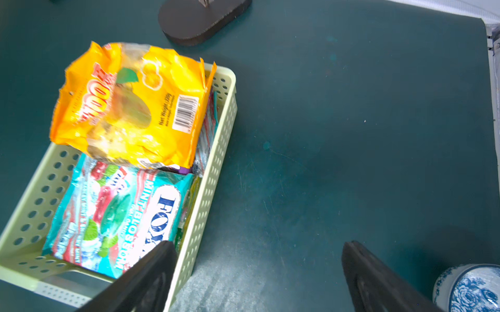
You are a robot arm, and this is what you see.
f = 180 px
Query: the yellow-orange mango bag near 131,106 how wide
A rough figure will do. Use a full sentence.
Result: The width of the yellow-orange mango bag near 131,106 is 18 cm.
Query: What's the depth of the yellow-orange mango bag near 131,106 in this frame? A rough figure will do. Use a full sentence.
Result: In this image, the depth of the yellow-orange mango bag near 131,106 is roughly 20 cm.
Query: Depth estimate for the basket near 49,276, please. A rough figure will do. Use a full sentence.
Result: The camera is separated from the basket near 49,276 by 19 cm.
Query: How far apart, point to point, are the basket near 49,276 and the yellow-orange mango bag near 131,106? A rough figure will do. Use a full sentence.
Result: The actual distance between the basket near 49,276 and the yellow-orange mango bag near 131,106 is close to 20 cm.
